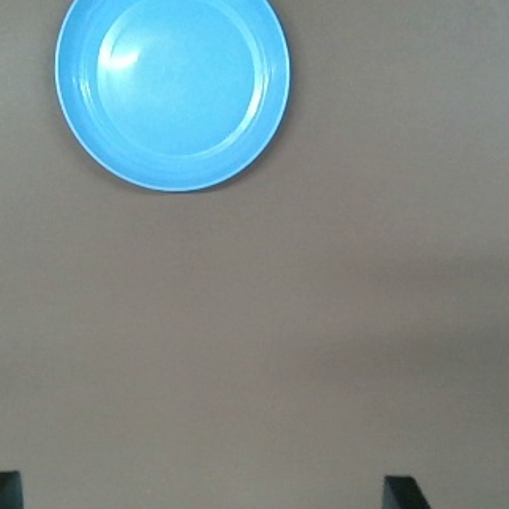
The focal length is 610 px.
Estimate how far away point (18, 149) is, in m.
0.551
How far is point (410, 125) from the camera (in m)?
0.557
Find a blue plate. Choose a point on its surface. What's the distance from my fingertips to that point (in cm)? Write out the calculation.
Where the fingertips would meet: pixel (208, 490), depth ≈ 16.4 cm
Blue plate: pixel (173, 70), depth ≈ 53.4 cm
Ahead = object depth - fingertip depth = 53.4 - 16.4 = 37.0 cm
Right of the fingertips ≈ -5.6 cm
Down from the fingertips ≈ -23.3 cm
Straight-line distance = √(ahead² + right² + down²) = √(37.0² + (-5.6)² + (-23.3)²) = 44.1 cm
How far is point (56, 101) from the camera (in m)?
0.544
